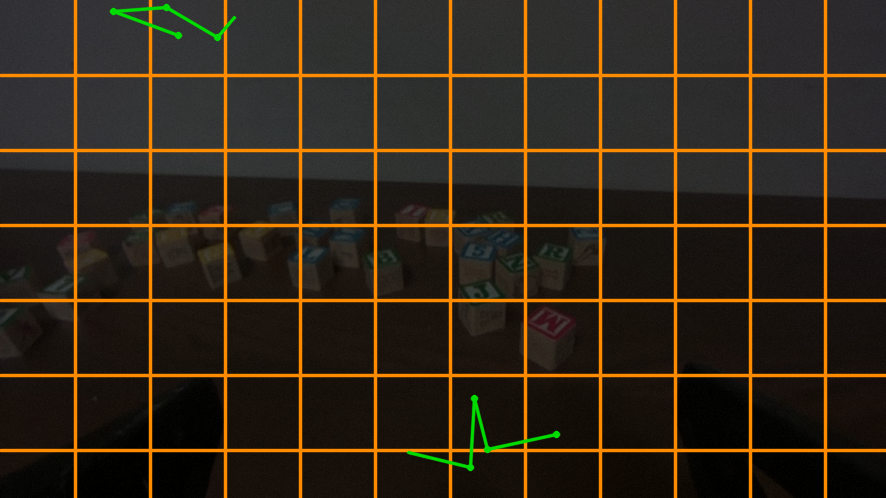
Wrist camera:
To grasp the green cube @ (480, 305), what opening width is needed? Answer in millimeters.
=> Just about 38 mm.
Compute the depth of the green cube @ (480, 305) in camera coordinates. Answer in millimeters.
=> The green cube @ (480, 305) sits about 346 mm away.
